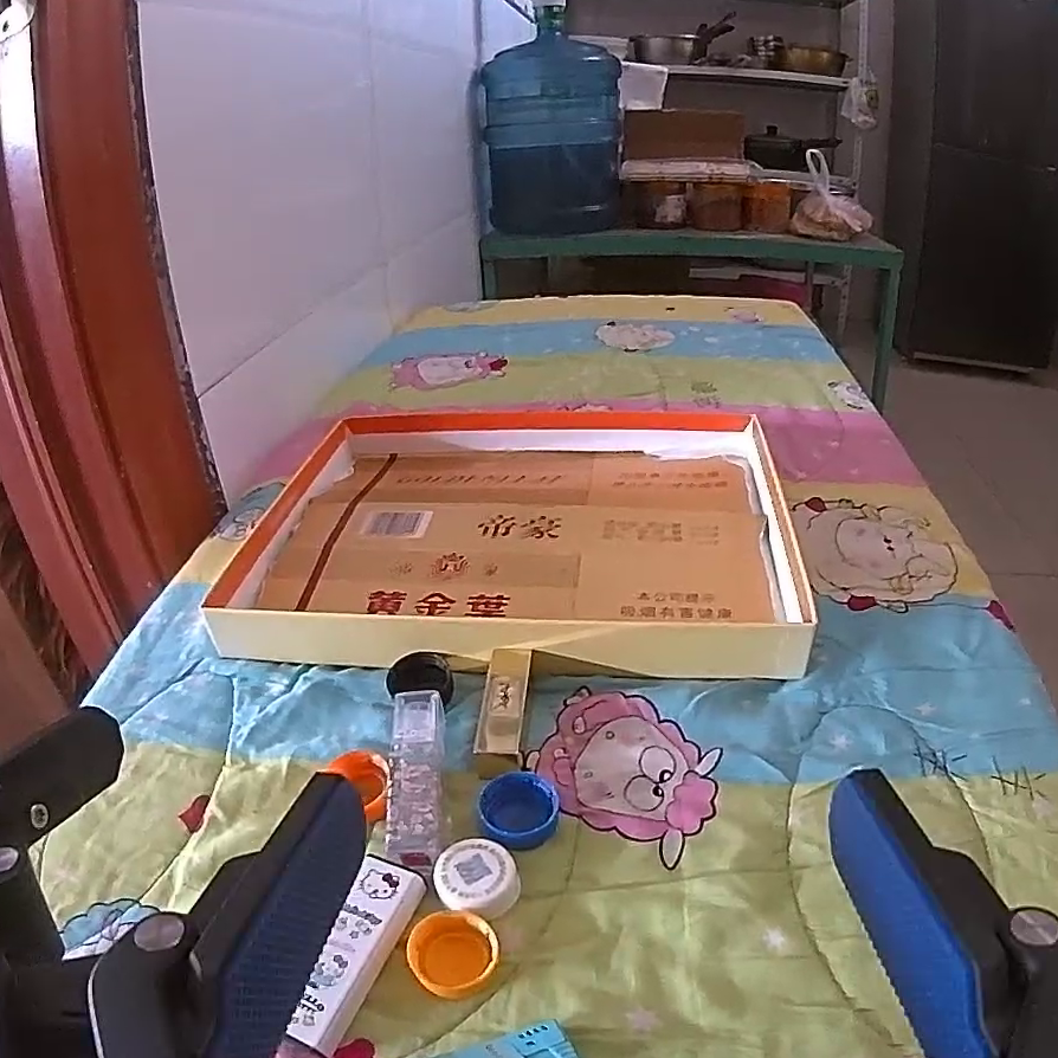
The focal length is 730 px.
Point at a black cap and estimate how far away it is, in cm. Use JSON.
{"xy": [421, 673], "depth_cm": 32.3}
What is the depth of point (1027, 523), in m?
1.431
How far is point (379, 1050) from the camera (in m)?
0.194
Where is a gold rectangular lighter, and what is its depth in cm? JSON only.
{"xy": [501, 711], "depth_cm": 29.8}
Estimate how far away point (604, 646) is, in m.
0.324
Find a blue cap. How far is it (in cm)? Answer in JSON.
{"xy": [517, 811], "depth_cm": 27.4}
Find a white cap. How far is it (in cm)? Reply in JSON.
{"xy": [476, 875], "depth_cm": 23.9}
